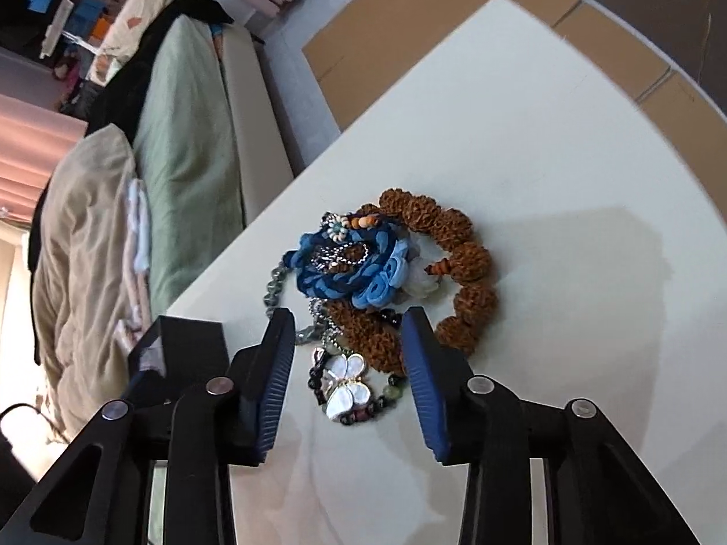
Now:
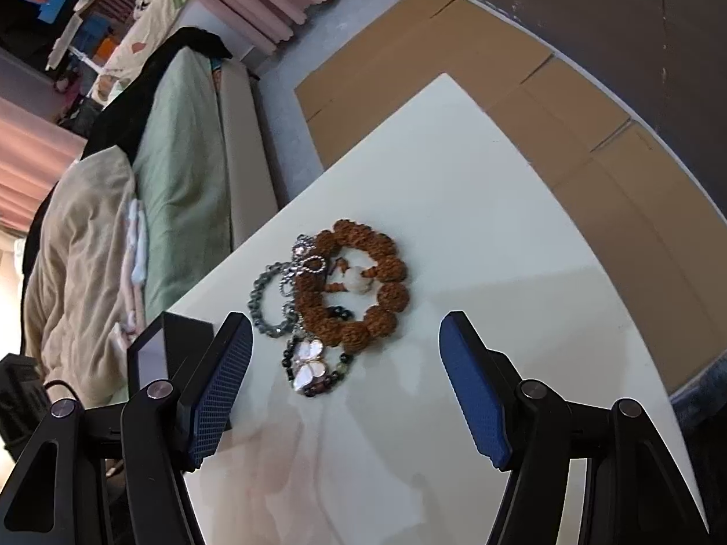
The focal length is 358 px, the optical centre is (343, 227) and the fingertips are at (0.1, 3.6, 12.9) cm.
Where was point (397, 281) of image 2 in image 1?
[484, 282]
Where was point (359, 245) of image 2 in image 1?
[421, 226]
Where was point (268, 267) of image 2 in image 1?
[290, 253]
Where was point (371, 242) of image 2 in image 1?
[439, 223]
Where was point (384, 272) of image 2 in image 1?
[465, 268]
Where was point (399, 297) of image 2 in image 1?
[489, 307]
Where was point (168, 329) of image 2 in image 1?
[166, 334]
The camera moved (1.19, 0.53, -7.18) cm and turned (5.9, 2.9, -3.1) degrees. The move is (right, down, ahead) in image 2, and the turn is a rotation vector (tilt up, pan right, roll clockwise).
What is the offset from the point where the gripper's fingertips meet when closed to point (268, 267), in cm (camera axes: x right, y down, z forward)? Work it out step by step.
Same point in image 1: (290, 253)
Lens distortion: small
Corrected for the turn = (290, 253) rotated by (-5.9, -2.9, 3.1) degrees = (268, 287)
Parallax in y = 287 − 267 = 20 px
Pixels from centre = 287 − 227 = 60 px
Depth = (focal length × move down − pixels from centre × move ahead) / parallax = (358 × 0.53 − 60 × (-7.18)) / 20 = (189.74 − (-430.8)) / 20 = 620.54 / 20 = 31.0 cm
Right of the camera = (x − centre x) × depth / focal length = (268 − 343) × 31.0 / 358 = -6.5 cm
Down from the camera = (y − centre y) × depth / focal length = (267 − 227) × 31.0 / 358 = 3.5 cm
From the fingertips = (right, down, depth) − fingertips = (-6.5, 3.5, 31.0) − (0.1, 3.6, 12.9) = (-6.6, -0.1, 18.1) cm
Is that point where the fingertips would close? no
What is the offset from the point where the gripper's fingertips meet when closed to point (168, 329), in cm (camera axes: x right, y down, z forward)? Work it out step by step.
Same point in image 1: (166, 334)
Lens distortion: significant, but it mostly cancels in the depth
Corrected for the turn = (166, 334) rotated by (-5.9, -2.9, 3.1) degrees = (129, 368)
Parallax in x = 129 − 168 = -39 px
Pixels from centre = 129 − 343 = -214 px
Depth = (focal length × move right − pixels from centre × move ahead) / parallax = (358 × 1.19 − (-214) × (-7.18)) / (-39) = (426.02 − 1536.52) / (-39) = -1110.5 / (-39) = 28.5 cm
Right of the camera ≈ -15.6 cm
Down from the camera ≈ 9.1 cm
From the fingertips = (right, down, depth) − fingertips = (-15.6, 9.1, 28.5) − (0.1, 3.6, 12.9) = (-15.7, 5.5, 15.6) cm
Is that point where the fingertips would close? no
